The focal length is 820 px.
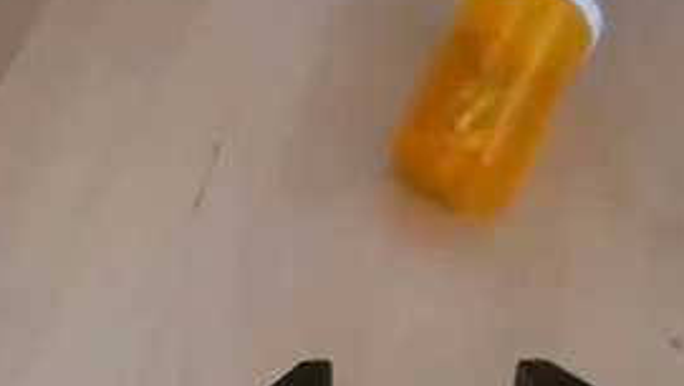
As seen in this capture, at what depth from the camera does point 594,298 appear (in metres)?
0.25

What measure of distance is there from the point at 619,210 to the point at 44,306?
0.594 feet

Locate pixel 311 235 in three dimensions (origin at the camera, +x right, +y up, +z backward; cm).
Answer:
(-0.9, -1.4, -25.1)

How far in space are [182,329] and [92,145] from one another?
0.224 ft

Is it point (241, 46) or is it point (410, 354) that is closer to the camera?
point (410, 354)

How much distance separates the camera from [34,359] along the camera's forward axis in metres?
0.23

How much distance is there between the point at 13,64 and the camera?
0.27 metres

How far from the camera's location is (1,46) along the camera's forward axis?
27.3 cm

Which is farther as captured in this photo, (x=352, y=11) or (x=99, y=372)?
(x=352, y=11)

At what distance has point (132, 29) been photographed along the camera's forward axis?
281mm

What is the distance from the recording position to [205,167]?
0.26m

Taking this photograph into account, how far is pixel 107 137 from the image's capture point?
26.0 centimetres

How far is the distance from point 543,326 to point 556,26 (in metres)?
0.09

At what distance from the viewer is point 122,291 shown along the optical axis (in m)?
0.24

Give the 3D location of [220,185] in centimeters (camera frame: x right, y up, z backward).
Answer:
(-3.8, 0.2, -25.7)

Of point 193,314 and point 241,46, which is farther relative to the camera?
point 241,46

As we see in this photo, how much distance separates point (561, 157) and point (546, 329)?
6.1 cm

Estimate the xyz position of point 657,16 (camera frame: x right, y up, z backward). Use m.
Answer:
(0.116, 0.064, -0.307)

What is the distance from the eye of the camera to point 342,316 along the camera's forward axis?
240 mm

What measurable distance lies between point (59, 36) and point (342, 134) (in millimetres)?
100
